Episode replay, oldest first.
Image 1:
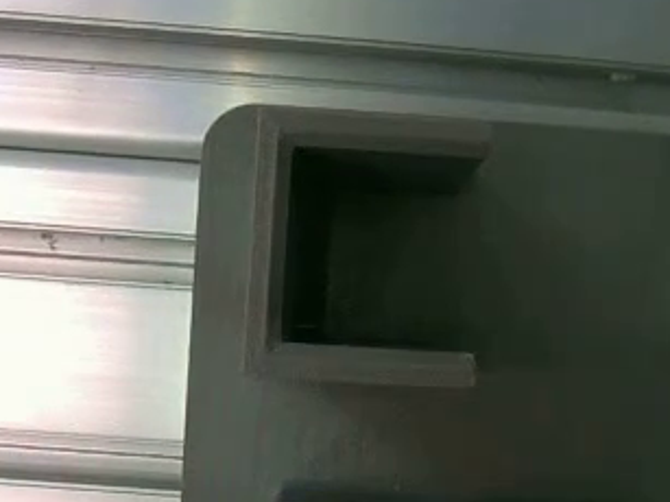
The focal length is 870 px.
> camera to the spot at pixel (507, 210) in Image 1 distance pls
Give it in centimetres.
~15.8 cm.
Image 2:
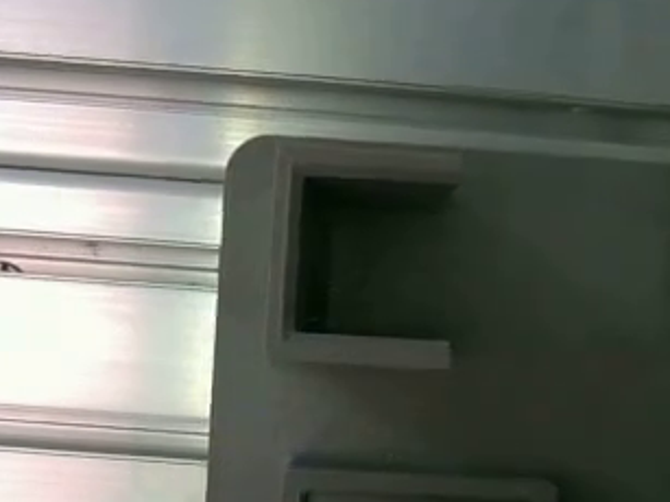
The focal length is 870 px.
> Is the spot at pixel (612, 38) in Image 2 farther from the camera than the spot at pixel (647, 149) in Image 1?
Yes.
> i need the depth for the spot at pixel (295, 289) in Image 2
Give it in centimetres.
~15.4 cm.
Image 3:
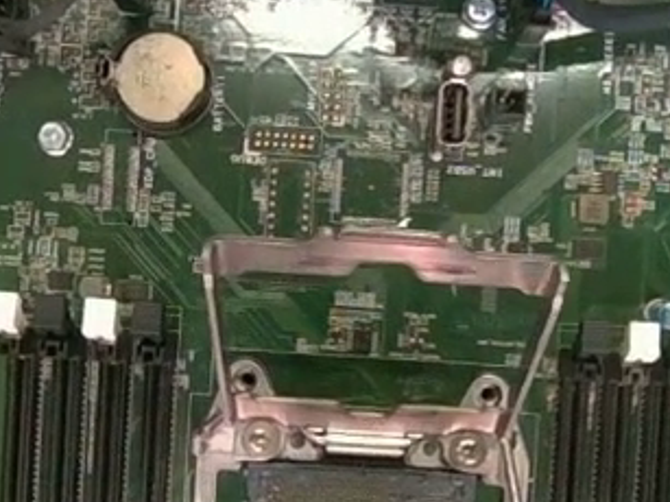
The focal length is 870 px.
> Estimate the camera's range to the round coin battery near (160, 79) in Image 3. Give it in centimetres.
~20.1 cm.
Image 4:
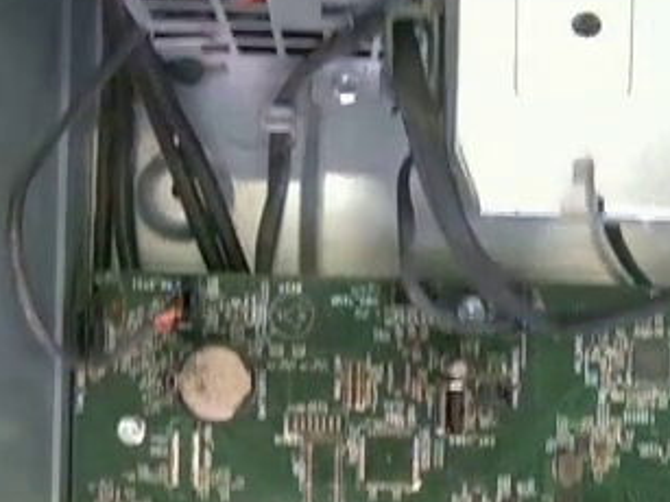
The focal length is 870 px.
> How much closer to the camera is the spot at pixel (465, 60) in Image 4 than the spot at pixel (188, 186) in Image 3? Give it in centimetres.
3.8 cm.
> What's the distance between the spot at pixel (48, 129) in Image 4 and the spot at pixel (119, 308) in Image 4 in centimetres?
~5.2 cm.
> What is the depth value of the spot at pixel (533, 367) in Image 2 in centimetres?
~18.7 cm.
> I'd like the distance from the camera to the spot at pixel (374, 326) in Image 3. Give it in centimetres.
~20.2 cm.
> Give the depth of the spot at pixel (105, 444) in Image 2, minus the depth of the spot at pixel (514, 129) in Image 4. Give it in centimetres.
2.9 cm.
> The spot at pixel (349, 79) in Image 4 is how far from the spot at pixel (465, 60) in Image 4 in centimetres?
~9.9 cm.
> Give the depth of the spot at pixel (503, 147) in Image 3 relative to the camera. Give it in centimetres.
~20.5 cm.
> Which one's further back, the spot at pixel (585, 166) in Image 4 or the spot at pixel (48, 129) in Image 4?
The spot at pixel (48, 129) in Image 4.
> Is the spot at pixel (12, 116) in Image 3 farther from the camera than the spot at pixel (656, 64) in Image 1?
Yes.
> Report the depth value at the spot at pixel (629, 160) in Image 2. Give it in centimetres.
~19.0 cm.
